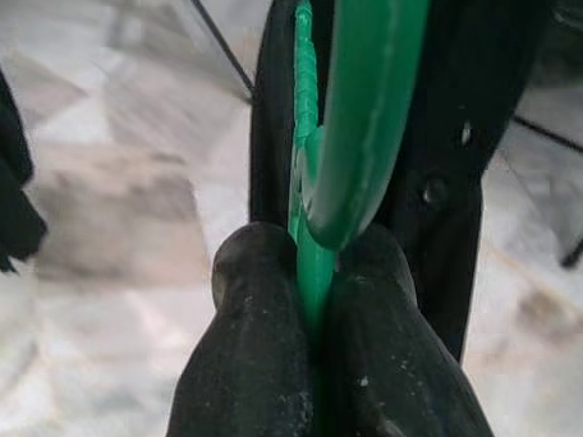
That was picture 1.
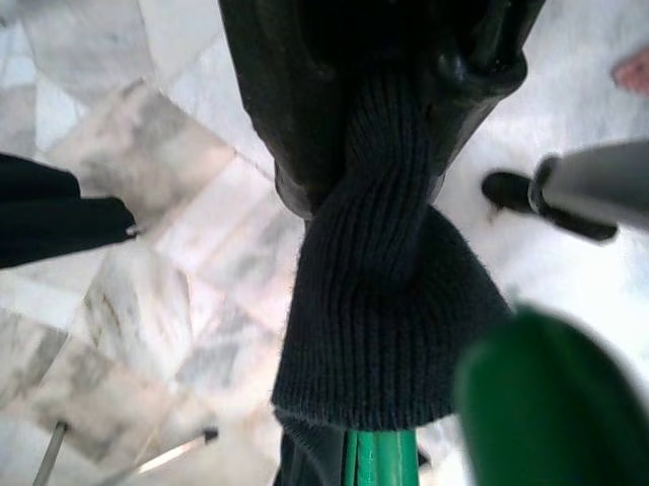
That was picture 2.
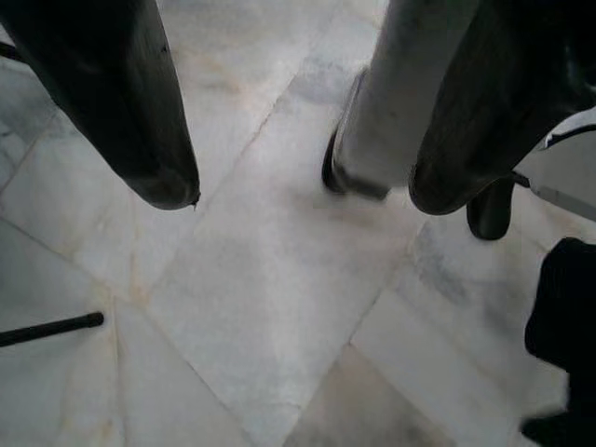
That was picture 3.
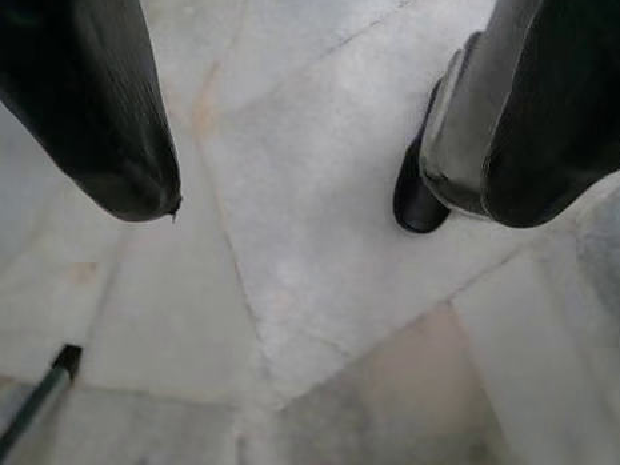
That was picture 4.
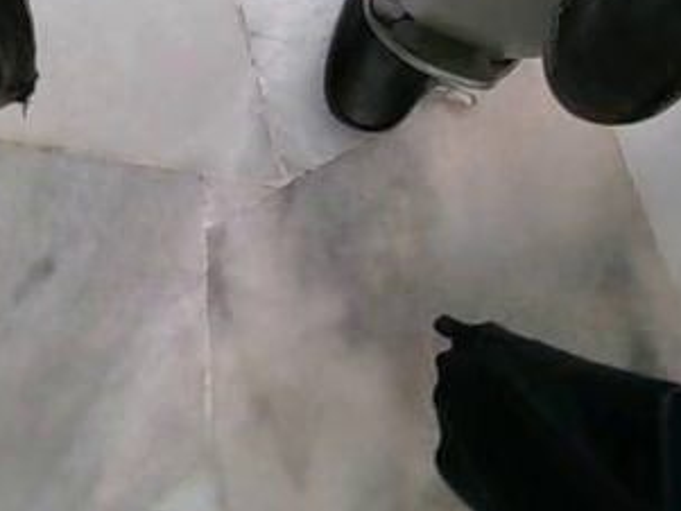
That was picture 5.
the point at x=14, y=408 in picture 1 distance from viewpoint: 28.1 inches
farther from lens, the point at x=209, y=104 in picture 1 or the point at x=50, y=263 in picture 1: the point at x=209, y=104 in picture 1
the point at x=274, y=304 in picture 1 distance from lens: 2.6 inches
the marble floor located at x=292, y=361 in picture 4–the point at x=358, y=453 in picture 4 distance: 4.9 inches
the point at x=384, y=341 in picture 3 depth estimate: 23.2 inches
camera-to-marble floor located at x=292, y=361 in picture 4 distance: 23.0 inches
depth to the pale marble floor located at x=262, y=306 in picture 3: 23.6 inches
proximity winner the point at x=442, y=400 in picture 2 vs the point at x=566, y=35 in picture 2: the point at x=442, y=400 in picture 2
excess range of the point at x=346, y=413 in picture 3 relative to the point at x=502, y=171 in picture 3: 19.9 inches
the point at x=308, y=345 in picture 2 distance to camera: 2.5 inches
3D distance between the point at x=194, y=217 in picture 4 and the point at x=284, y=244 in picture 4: 4.1 inches
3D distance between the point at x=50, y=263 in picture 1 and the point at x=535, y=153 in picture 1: 36.2 inches
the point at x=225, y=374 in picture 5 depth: 23.6 inches
